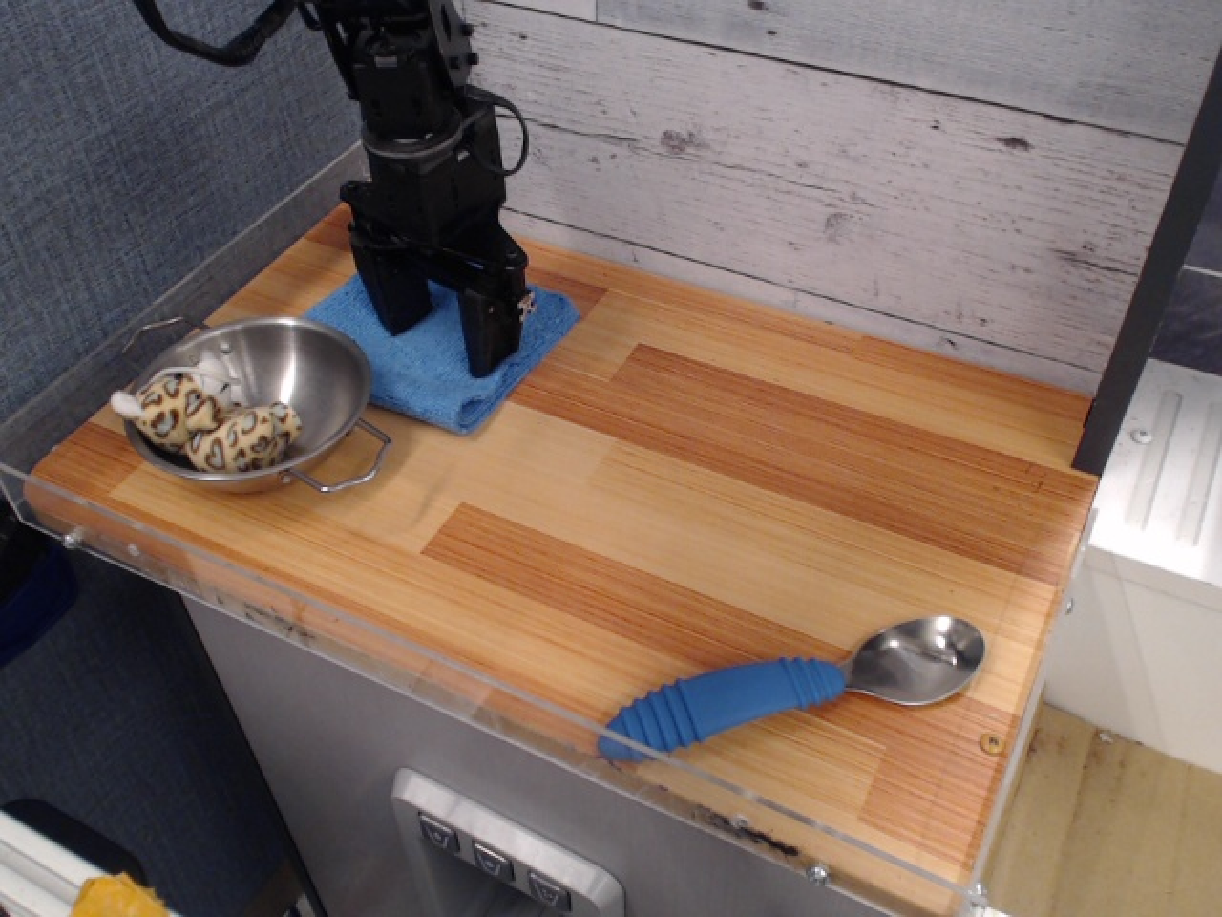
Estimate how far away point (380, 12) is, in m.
0.404
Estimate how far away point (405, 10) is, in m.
0.401
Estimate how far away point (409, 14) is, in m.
0.406
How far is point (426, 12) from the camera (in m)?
0.419
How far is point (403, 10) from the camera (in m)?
0.401
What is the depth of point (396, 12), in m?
0.404
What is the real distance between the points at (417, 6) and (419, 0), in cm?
0.2
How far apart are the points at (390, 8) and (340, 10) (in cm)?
1.9
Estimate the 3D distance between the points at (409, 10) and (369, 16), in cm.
1.9
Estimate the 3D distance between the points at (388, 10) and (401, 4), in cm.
1.1
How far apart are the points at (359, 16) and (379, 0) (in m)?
0.025
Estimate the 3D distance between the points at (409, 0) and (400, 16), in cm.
1.1
